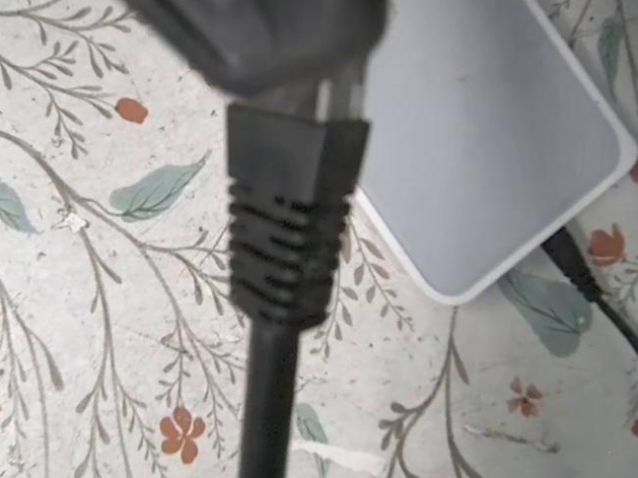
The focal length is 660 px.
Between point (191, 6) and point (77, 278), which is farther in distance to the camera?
point (77, 278)

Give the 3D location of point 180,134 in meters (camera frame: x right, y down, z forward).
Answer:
(-0.042, -0.030, 0.194)

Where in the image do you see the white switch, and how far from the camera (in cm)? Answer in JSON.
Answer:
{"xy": [480, 92], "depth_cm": 18.2}

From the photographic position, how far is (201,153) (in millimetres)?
195

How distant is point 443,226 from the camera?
18.2cm

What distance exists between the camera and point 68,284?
19.1 centimetres

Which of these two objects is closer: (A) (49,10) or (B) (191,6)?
(B) (191,6)

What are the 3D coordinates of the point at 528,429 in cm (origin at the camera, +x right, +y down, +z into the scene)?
(6.1, 5.2, 21.0)

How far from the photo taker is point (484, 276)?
0.184 meters

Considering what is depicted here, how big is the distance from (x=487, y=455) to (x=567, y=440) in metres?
0.025

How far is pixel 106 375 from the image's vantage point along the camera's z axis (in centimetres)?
19.3

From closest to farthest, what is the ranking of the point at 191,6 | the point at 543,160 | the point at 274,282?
the point at 191,6, the point at 274,282, the point at 543,160

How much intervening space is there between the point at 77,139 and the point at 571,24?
0.154m

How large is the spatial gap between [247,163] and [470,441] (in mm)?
161

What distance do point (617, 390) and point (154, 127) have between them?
0.158m

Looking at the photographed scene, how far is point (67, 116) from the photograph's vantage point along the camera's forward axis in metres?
0.189

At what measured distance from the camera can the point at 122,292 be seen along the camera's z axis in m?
0.193

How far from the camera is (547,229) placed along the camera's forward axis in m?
0.186

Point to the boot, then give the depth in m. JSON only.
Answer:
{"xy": [291, 225], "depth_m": 0.069}
